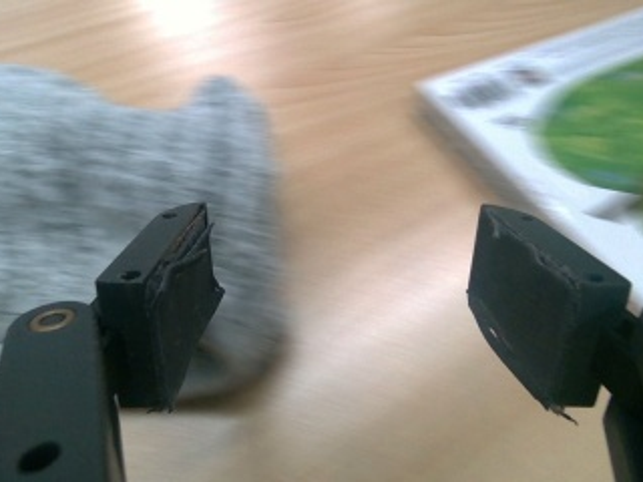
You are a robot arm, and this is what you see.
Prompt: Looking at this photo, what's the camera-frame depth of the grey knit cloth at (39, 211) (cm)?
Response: 15.8 centimeters

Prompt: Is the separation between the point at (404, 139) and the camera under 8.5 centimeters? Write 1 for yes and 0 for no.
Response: 0

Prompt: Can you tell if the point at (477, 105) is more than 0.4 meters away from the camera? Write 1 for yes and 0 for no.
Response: 0

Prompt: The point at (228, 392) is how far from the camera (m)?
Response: 0.140 meters

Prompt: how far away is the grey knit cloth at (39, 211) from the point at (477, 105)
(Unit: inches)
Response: 7.1 inches

